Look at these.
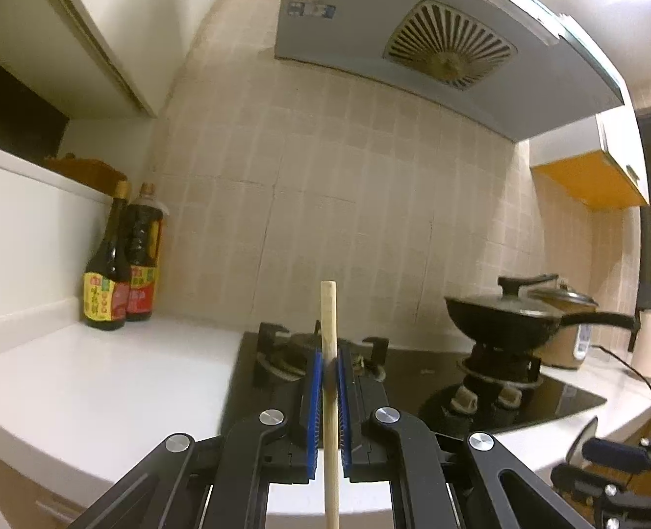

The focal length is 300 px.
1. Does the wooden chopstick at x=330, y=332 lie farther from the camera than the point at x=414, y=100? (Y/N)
N
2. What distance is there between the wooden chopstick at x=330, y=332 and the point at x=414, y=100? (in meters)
0.917
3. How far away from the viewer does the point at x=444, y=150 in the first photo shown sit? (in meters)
0.834
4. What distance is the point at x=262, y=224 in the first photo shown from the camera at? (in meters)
0.733
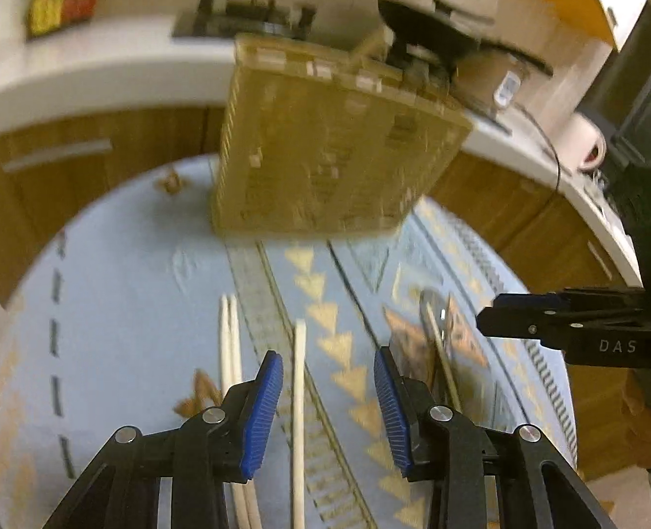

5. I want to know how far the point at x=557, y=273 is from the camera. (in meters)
0.822
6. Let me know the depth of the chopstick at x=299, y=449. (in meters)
0.156
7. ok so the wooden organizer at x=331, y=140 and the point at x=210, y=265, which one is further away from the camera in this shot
point at x=210, y=265
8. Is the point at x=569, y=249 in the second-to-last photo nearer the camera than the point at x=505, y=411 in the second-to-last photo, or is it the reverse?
point at x=505, y=411 in the second-to-last photo
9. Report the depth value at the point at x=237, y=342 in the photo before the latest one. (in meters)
0.560
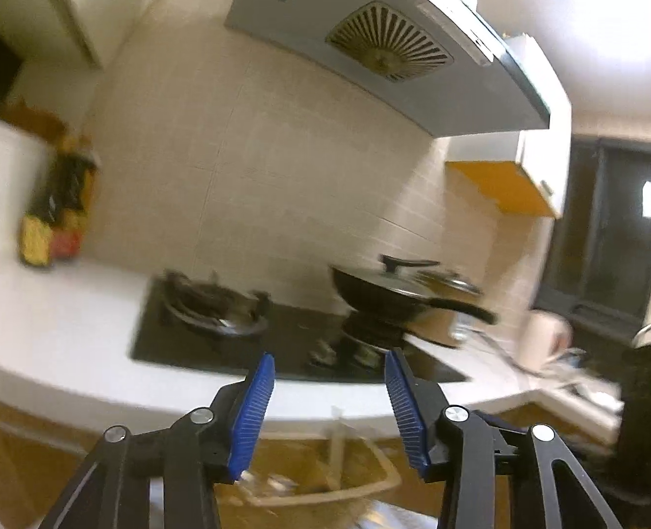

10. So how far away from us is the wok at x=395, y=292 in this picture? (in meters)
0.644
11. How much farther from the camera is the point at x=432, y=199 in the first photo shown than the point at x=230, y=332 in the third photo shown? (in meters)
0.321
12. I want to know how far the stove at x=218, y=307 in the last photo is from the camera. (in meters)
0.537
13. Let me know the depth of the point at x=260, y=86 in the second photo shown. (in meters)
0.143
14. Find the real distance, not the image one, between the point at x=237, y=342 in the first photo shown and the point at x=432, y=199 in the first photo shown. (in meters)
0.650
